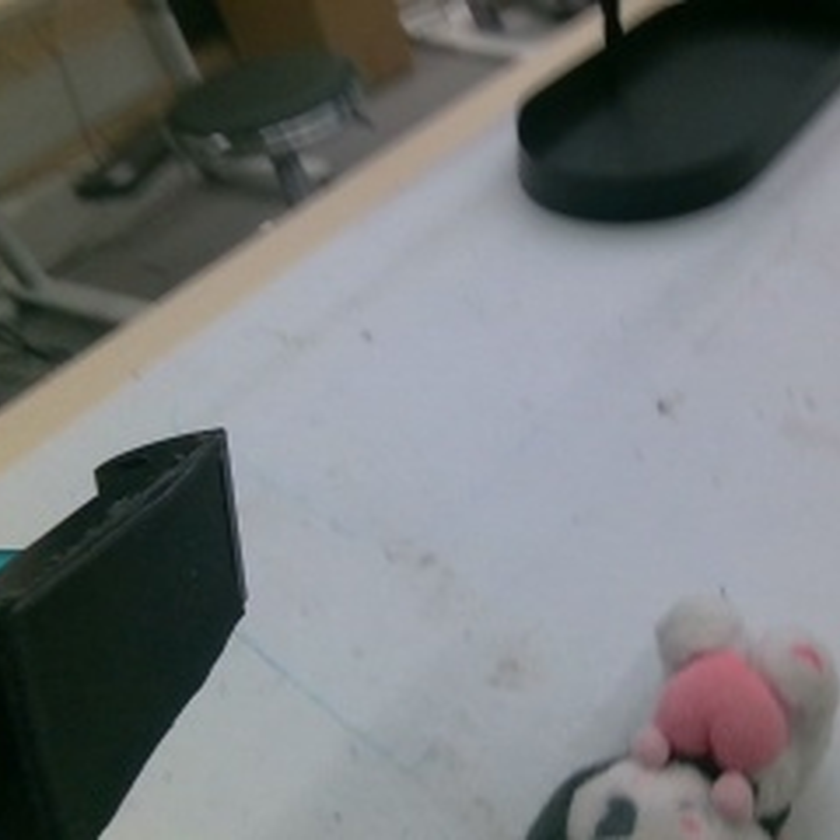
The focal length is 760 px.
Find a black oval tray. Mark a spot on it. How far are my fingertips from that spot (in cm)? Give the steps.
Where the fingertips would meet: pixel (594, 463), depth ≈ 11.2 cm
Black oval tray: pixel (663, 124), depth ≈ 48.7 cm
Ahead = object depth - fingertip depth = 48.7 - 11.2 = 37.5 cm
Right of the fingertips ≈ 8.1 cm
Down from the fingertips ≈ -19.6 cm
Distance = sqrt(ahead^2 + right^2 + down^2) = sqrt(37.5^2 + 8.1^2 + (-19.6)^2) = 43.1 cm
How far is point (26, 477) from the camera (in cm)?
34.3
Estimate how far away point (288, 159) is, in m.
1.102
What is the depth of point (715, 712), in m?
0.173
